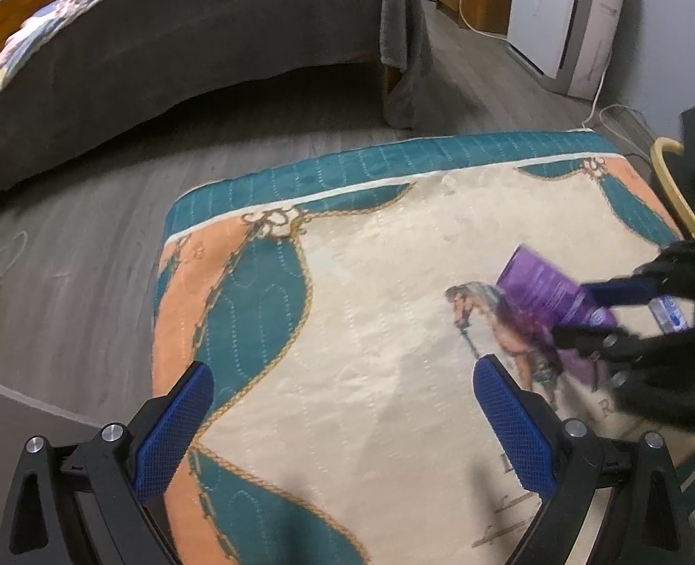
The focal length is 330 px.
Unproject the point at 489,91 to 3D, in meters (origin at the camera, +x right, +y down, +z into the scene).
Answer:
(0.419, -0.554, 0.766)

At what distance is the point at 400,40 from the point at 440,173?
452 mm

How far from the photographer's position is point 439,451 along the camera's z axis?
0.161 meters

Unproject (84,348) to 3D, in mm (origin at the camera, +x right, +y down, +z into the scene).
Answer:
(-493, 129, 451)

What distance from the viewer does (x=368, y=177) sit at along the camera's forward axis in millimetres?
253

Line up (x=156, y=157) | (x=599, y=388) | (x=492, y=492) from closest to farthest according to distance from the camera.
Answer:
(x=492, y=492), (x=599, y=388), (x=156, y=157)

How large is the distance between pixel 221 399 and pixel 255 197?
15.7 centimetres

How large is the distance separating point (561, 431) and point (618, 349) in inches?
3.48

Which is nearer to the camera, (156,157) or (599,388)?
(599,388)

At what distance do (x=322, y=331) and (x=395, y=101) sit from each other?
2.045 feet

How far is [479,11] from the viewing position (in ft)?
3.345

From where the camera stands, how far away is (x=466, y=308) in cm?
20.5

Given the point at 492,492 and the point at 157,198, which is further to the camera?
the point at 157,198

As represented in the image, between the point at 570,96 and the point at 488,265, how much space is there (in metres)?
1.074

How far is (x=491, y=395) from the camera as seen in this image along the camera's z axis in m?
0.096

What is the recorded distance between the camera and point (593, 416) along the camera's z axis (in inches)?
6.15

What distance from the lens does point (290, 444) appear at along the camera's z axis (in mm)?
167

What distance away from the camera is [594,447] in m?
0.055

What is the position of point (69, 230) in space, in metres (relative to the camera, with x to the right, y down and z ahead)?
(-0.721, -0.128, 0.604)

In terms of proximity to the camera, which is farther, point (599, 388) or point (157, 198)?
point (157, 198)

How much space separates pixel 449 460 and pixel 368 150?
0.812ft

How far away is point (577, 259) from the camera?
214 mm

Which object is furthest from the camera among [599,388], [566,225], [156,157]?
[156,157]
